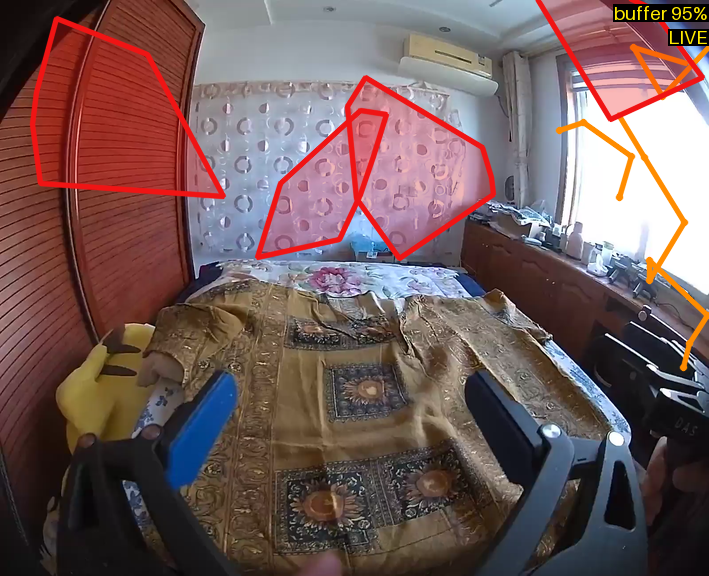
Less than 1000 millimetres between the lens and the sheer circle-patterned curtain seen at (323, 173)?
No.
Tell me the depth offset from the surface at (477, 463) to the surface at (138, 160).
Approximately 443 millimetres.
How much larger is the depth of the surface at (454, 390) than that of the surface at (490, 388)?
Approximately 239 millimetres.
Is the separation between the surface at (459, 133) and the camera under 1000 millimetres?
No.
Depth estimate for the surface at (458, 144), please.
Approximately 1947 millimetres.
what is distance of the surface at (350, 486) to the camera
Approximately 203 millimetres.
